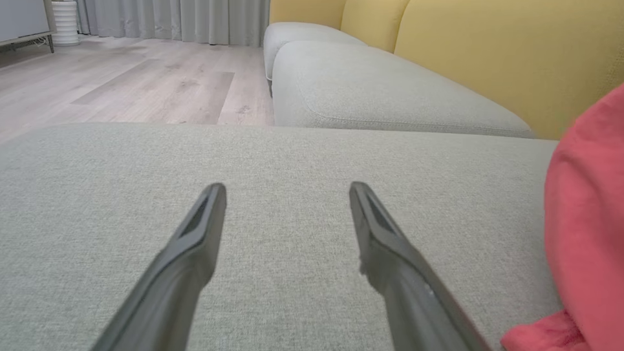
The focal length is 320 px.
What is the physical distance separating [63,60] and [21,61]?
0.262 meters

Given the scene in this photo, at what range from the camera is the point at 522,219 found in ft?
0.978

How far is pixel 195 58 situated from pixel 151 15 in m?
1.157

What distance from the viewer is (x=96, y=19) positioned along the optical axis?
3.061 metres

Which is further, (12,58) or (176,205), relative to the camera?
(12,58)

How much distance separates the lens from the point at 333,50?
1.247 meters

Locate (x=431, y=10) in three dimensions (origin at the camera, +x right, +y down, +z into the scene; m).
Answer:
(0.488, -0.676, 1.308)

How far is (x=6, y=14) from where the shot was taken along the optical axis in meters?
1.747

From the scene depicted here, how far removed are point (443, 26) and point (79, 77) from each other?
6.554 feet

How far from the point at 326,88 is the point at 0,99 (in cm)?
165.0

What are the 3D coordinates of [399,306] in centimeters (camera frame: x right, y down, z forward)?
(2.0, 3.0, 7.5)

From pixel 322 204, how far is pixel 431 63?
3.952 ft

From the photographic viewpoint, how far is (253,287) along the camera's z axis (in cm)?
20.1

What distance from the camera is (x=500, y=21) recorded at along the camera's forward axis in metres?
0.934

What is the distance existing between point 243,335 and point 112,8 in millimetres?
3972

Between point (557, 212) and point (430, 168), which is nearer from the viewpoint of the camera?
point (557, 212)

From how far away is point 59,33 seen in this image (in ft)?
7.918

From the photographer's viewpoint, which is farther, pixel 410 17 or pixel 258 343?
pixel 410 17

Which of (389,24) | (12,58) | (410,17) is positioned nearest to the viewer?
(410,17)

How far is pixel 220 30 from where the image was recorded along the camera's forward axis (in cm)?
332.2

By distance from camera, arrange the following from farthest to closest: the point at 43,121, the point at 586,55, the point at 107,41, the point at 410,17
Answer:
the point at 107,41
the point at 410,17
the point at 43,121
the point at 586,55

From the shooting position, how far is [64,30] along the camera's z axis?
2.443 m

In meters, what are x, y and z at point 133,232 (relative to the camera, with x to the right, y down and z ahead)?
(-0.133, 0.043, 0.226)
